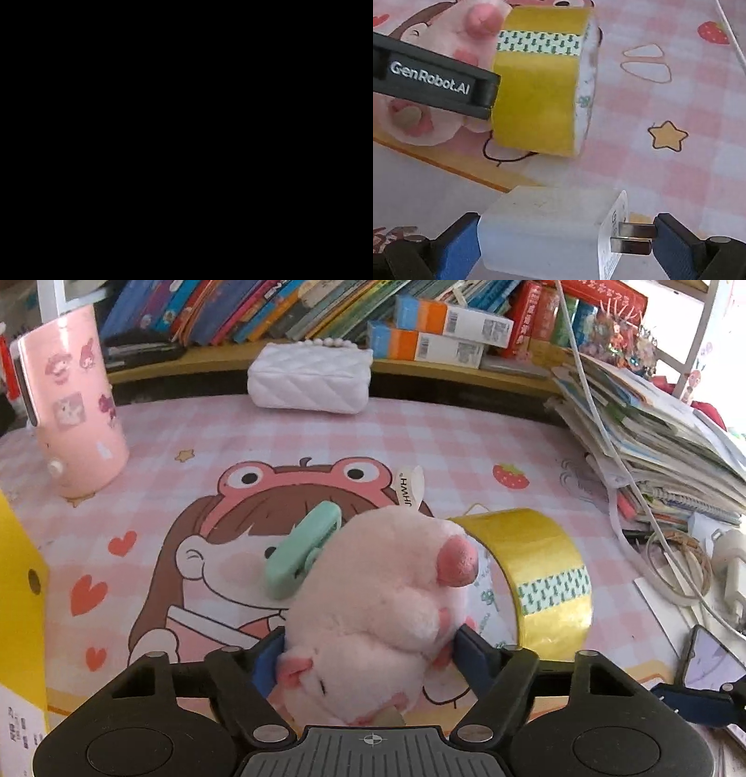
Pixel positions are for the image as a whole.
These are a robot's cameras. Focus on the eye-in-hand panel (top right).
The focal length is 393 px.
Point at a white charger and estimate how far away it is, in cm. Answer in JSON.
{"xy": [550, 237], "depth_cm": 11.8}
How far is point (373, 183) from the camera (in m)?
0.223
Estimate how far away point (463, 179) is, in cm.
22.4
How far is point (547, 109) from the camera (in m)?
0.181
